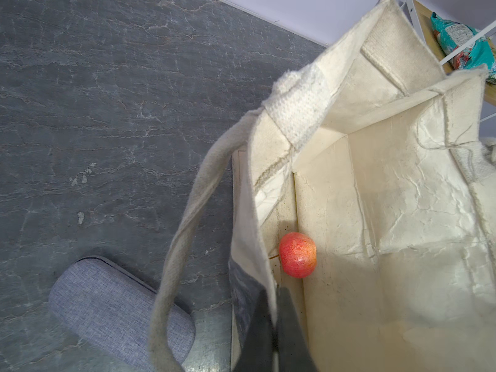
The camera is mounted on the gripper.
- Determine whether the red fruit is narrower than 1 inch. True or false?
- False
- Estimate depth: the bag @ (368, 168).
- 11.2 inches
